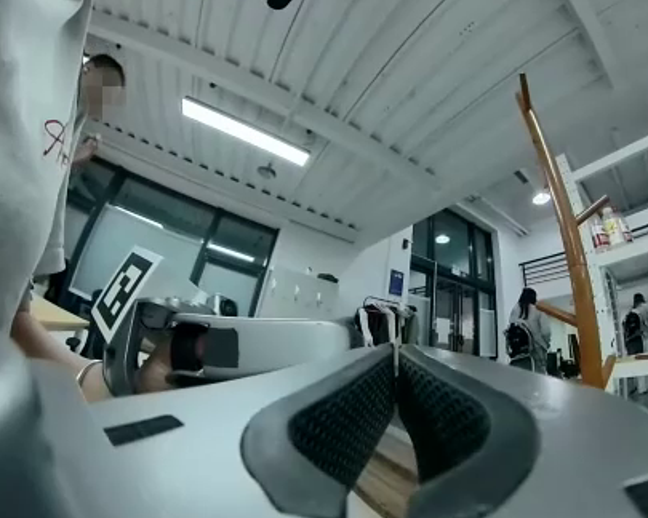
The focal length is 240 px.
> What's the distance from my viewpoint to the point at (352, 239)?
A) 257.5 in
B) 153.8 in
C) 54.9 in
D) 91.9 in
B
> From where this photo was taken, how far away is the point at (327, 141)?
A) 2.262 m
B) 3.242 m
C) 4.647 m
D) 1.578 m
A
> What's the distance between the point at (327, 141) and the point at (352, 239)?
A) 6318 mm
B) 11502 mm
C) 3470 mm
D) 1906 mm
D
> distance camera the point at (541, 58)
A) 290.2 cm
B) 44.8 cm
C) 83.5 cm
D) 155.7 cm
C
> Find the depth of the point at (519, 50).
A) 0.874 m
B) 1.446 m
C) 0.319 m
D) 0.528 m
A
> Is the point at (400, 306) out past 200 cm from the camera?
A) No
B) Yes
B
